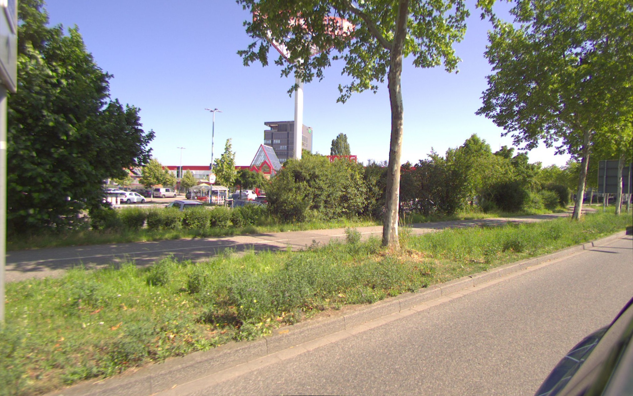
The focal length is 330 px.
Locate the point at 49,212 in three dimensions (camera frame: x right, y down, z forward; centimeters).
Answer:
(-719, 48, 894)

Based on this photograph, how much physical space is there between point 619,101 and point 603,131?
338 cm

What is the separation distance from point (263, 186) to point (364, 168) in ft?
20.6

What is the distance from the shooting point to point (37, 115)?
9.18m

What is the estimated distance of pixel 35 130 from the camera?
8.34 metres

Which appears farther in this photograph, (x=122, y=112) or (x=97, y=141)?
(x=122, y=112)

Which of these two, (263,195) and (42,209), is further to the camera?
(263,195)

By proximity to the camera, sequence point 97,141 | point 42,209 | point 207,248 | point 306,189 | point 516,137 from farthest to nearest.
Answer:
point 516,137 > point 306,189 > point 42,209 > point 97,141 > point 207,248

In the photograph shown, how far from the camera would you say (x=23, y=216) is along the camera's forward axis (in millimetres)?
8299

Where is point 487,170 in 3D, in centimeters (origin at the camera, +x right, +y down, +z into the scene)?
(1251, -164, 2336)

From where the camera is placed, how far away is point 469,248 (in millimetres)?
8017

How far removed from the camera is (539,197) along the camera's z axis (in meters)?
35.3

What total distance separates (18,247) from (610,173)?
142ft

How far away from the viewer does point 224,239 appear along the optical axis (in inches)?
398

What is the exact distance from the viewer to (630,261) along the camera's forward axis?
7.75 m

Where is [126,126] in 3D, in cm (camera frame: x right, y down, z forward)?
(-608, -213, 1071)

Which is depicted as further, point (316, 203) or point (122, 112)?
point (316, 203)

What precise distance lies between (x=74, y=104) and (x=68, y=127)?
1.18 meters

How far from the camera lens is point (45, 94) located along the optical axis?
8594 millimetres

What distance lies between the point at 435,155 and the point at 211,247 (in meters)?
19.8

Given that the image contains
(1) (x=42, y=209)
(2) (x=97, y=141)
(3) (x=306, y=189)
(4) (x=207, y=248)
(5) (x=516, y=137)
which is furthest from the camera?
(5) (x=516, y=137)

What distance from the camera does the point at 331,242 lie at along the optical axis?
862cm

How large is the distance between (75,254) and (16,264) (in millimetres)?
1104
